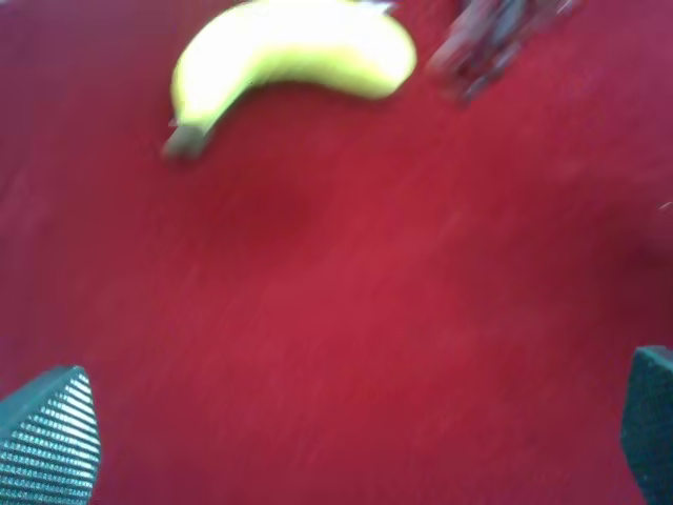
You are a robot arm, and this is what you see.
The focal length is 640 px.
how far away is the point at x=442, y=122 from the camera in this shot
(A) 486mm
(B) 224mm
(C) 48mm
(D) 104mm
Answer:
A
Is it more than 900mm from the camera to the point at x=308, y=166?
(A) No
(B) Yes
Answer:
A
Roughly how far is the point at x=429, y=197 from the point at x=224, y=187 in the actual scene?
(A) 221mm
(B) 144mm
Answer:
B
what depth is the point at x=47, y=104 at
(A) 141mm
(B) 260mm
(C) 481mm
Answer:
C
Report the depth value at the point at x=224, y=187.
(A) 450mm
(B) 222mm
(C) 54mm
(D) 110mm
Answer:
A
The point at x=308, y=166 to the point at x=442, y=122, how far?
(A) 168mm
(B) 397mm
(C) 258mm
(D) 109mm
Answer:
D
